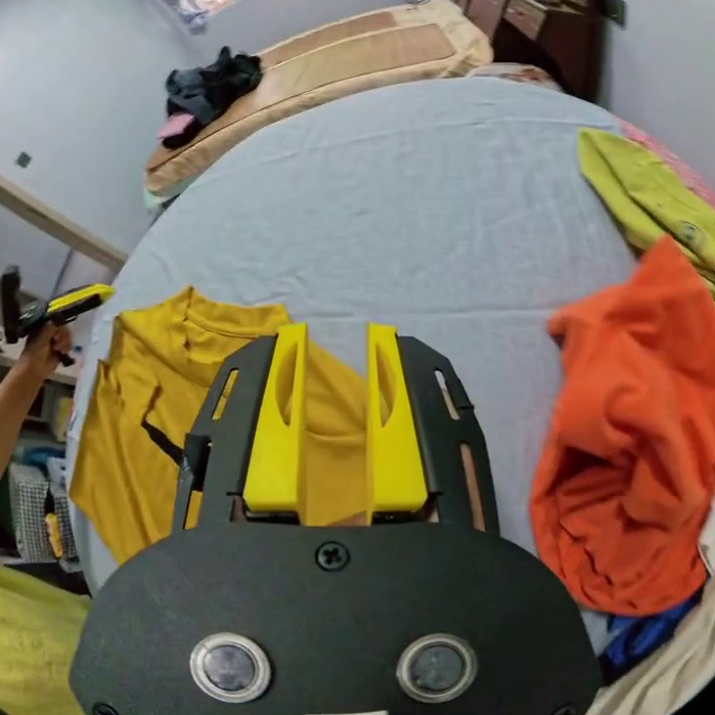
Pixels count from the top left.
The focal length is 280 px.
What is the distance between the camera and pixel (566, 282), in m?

0.259 m.

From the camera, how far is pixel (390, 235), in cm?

34.3 cm or so.

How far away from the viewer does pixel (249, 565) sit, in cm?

Approximately 4.4 cm.

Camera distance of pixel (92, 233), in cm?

The camera is 184.4 cm from pixel (92, 233).

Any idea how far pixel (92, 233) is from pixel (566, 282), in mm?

3404 mm

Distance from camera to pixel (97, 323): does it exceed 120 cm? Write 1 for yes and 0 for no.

0

